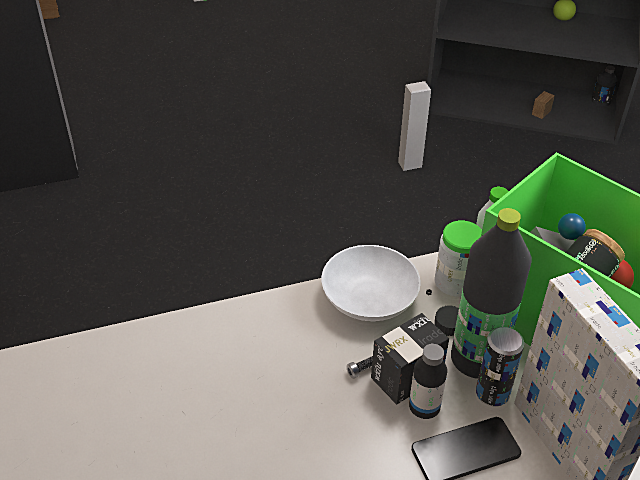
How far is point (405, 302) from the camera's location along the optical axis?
1432mm

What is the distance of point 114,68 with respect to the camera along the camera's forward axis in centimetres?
325.2

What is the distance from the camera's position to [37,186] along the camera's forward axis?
2.75 meters

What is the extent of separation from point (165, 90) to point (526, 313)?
2.12 meters

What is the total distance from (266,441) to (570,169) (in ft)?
2.17

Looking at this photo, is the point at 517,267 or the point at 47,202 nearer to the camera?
the point at 517,267

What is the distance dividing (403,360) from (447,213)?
147.6 centimetres

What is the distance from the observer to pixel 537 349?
1.20m

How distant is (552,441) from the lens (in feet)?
4.04

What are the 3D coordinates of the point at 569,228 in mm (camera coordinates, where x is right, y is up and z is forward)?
(392, 18, 1329)

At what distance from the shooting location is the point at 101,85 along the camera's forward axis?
3.17 m

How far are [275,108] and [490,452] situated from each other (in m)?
2.04

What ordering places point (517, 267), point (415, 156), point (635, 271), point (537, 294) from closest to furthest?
point (517, 267)
point (537, 294)
point (635, 271)
point (415, 156)

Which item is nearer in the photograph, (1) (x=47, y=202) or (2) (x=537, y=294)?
(2) (x=537, y=294)

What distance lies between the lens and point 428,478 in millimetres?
1204

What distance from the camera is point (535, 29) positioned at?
2.87m

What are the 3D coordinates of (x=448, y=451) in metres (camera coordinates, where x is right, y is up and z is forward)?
(0.188, -0.309, 1.236)

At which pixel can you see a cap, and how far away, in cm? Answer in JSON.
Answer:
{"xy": [446, 319], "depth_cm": 140.3}
